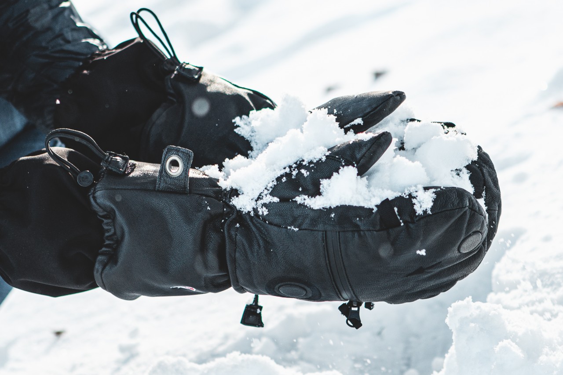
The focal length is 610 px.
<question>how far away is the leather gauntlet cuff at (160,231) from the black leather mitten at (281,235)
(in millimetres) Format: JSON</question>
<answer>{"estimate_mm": 100}</answer>
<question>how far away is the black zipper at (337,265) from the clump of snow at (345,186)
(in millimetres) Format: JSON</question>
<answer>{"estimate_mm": 60}</answer>
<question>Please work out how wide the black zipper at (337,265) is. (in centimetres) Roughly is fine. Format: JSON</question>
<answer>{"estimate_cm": 1}</answer>
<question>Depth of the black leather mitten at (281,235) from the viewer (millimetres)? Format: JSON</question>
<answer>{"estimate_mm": 473}</answer>
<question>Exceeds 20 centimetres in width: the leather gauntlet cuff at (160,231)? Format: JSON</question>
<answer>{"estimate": false}</answer>
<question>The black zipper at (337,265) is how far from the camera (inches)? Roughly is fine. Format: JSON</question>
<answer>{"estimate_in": 18}</answer>
